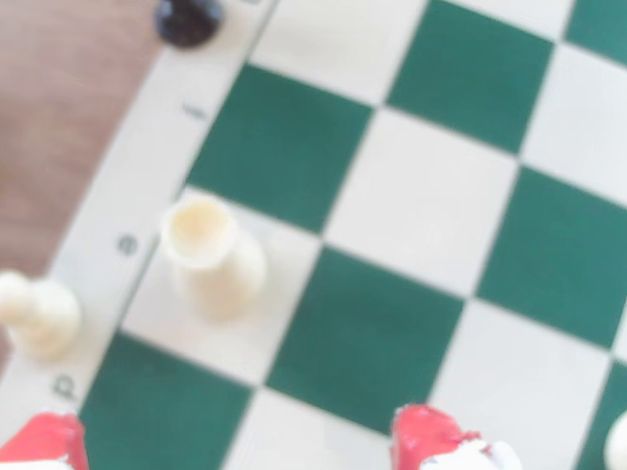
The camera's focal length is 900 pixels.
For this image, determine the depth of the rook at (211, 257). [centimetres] Roughly 18.3 cm
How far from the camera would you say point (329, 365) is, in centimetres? Roughly 20.5 cm
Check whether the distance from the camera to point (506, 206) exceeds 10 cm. Yes
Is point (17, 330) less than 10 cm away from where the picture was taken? No
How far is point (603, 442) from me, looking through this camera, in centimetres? Roughly 19.6 cm
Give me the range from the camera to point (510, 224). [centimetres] Roughly 21.3 cm
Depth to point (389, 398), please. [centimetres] Roughly 20.2 cm
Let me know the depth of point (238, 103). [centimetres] Roughly 22.5 cm
